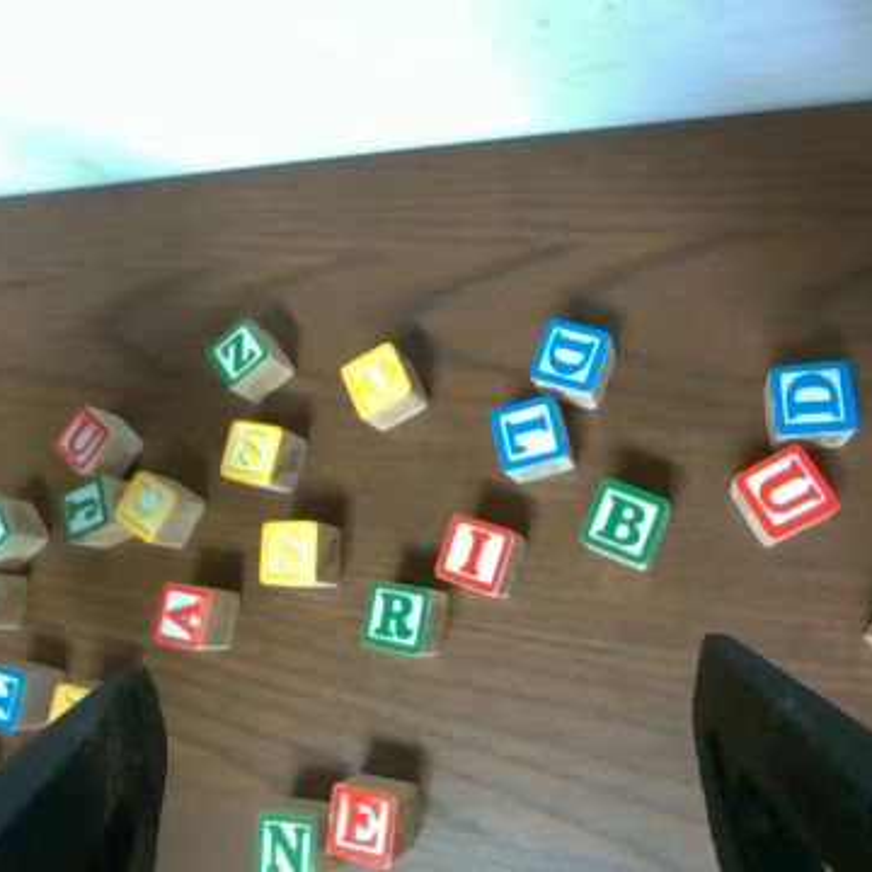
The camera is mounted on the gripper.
**Question:** If this photo were printed as a transparency, would the green block located at <626, 517> appear on the left or right when viewed face-up?
**Answer:** Right

**Question:** Would the green block located at <626, 517> have to move rightward in the image to sit directly above or below the cube located at <783, 495>?
**Answer:** Yes

